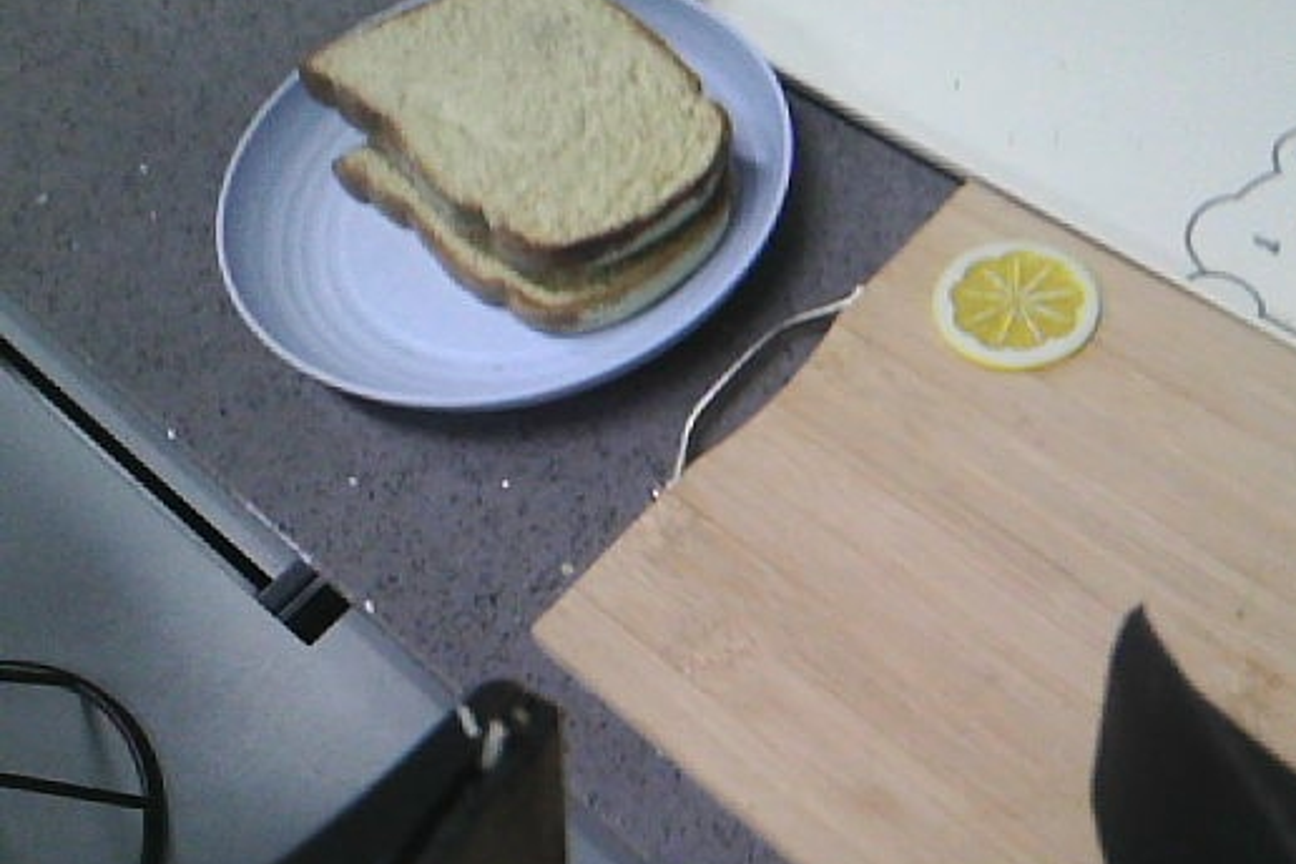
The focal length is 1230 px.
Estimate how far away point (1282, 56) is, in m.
0.511
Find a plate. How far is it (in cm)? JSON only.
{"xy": [337, 287], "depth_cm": 49.2}
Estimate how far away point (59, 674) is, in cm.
133.4
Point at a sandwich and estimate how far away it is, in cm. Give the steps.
Location: (548, 144)
Edges: (390, 16), (689, 273)
Apparent size = √((689 - 390)² + (273 - 16)²) = 394 px
True size ≈ 15.3 cm
Depth = focal length · true size / apparent size = 1230 · 15.3 / 394 = 47.8 cm
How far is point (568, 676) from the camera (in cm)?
40.2
